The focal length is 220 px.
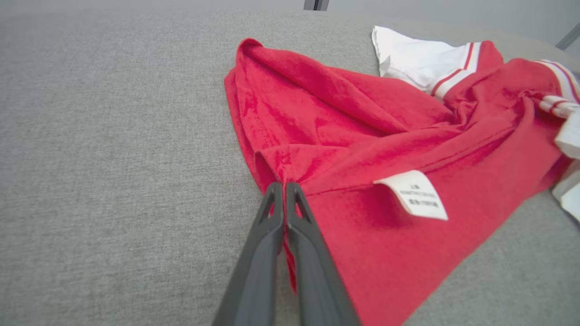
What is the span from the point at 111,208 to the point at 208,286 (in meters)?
0.070

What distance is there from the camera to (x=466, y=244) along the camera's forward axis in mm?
125

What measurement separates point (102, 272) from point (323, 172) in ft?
0.410

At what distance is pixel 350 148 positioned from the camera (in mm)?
148

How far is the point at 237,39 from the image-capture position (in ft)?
0.747

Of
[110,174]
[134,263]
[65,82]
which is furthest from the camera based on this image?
[65,82]

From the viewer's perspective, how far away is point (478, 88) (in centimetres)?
18.2

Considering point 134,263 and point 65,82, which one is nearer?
point 134,263

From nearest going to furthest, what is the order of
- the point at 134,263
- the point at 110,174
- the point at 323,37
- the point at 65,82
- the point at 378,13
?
the point at 134,263, the point at 110,174, the point at 65,82, the point at 323,37, the point at 378,13

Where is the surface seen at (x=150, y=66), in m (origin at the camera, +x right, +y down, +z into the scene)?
(-0.119, -0.092, 0.186)

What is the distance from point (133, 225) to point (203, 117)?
0.276 feet

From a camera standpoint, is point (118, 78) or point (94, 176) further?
point (118, 78)

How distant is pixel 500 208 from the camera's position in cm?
13.4

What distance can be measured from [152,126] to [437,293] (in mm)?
207

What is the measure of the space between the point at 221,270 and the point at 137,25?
0.883 ft

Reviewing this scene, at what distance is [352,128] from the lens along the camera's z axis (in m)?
0.168

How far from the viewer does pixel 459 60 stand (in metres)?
0.242

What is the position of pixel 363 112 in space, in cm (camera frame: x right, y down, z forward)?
(5.5, -4.6, 16.6)

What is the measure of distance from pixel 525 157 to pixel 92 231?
0.282 meters

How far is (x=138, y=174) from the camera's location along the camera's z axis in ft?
0.431

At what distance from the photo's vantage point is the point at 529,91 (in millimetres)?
198

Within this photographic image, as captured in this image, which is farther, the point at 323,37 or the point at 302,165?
the point at 323,37

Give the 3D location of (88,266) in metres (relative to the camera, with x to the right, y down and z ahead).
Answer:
(-0.099, 0.046, 0.104)
